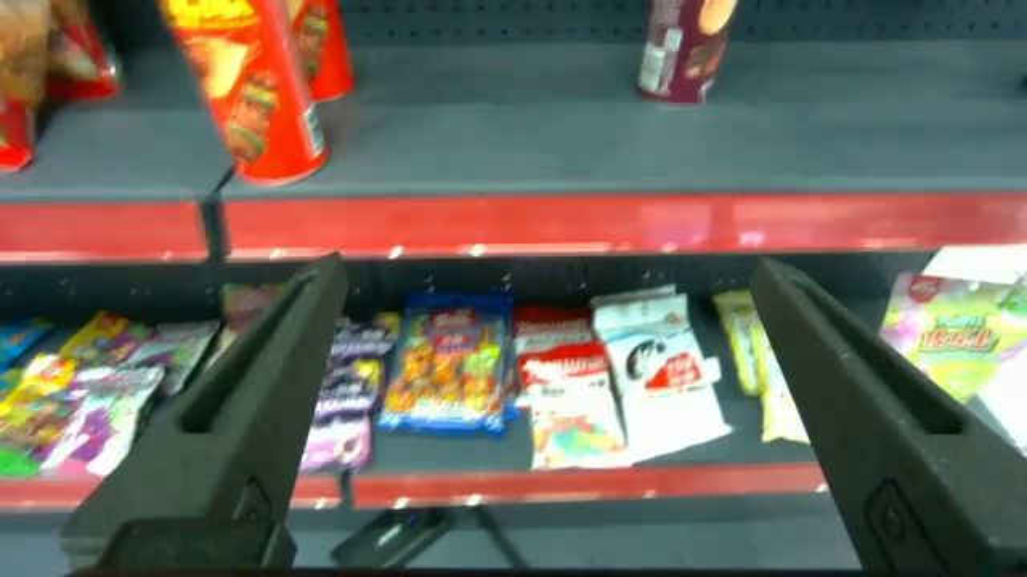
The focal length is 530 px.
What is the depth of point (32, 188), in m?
0.367
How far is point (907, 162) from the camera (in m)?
0.390
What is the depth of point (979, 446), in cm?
7.7
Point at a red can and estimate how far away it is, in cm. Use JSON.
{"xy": [233, 32], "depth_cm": 30.5}
